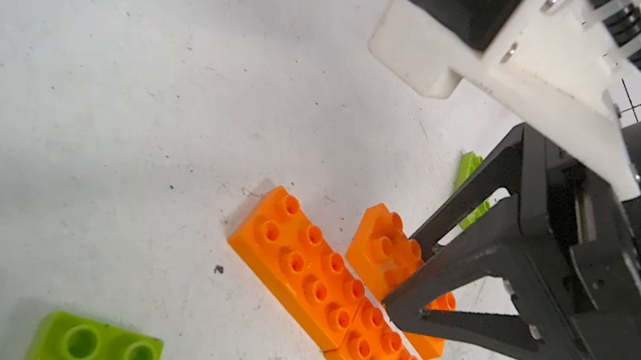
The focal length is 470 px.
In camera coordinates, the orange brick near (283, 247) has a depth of 192 mm.
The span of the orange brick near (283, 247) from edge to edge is 32 mm.
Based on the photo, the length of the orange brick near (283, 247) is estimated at 62 mm.
